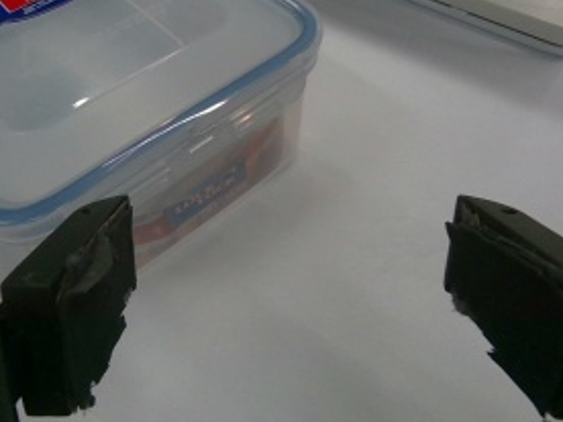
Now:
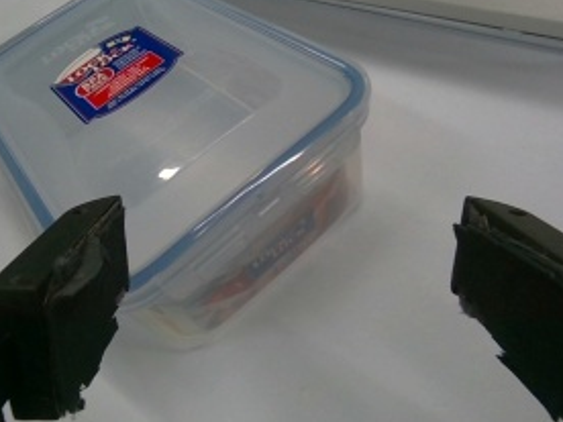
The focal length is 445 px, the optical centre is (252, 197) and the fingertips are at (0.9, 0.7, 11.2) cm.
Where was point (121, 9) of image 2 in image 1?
out of view
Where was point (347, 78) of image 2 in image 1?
[299, 20]
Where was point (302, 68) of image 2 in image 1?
out of view
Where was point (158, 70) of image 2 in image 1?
out of view
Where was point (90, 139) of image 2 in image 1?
out of view
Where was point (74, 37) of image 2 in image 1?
out of view
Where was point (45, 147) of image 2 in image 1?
out of view
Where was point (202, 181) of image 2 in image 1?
[127, 108]
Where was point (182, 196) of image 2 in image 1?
[101, 123]
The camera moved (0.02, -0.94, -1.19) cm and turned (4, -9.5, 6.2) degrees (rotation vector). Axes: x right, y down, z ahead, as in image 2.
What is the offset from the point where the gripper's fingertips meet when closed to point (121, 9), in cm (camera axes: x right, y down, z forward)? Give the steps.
Match in image 1: out of view, so can't triangulate
Depth ≈ 22.9 cm
Right of the camera = (x − centre x) × depth ÷ focal length = (121 − 252) × 22.9 ÷ 445 = -6.7 cm
Down from the camera = (y − centre y) × depth ÷ focal length = (9 − 197) × 22.9 ÷ 445 = -9.7 cm
From the fingertips = (right, down, depth) − fingertips = (-6.7, -9.7, 22.9) − (0.9, 0.7, 11.2) = (-7.6, -10.4, 11.7) cm
Between the fingers? no
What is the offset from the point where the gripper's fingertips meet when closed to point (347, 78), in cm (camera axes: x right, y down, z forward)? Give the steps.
Match in image 1: (299, 20)
Lens distortion: small
Corrected for the turn = (299, 20) rotated by (-4, 9.5, -6.2) degrees = (355, 43)
Shift in y = 43 − 78 = -35 px
Pixels from centre = 43 − 197 = -154 px
Depth = (focal length × move down − pixels from centre × move ahead) ÷ shift = (445 × (-0.94) − (-154) × (-1.19)) ÷ (-35) = (-418.3 − 183.26) ÷ (-35) = -601.56 ÷ (-35) = 17.2 cm
Right of the camera = (x − centre x) × depth ÷ focal length = (347 − 252) × 17.2 ÷ 445 = 3.7 cm
Down from the camera = (y − centre y) × depth ÷ focal length = (78 − 197) × 17.2 ÷ 445 = -4.6 cm
From the fingertips = (right, down, depth) − fingertips = (3.7, -4.6, 17.2) − (0.9, 0.7, 11.2) = (2.8, -5.3, 6.0) cm
Between the fingers? no
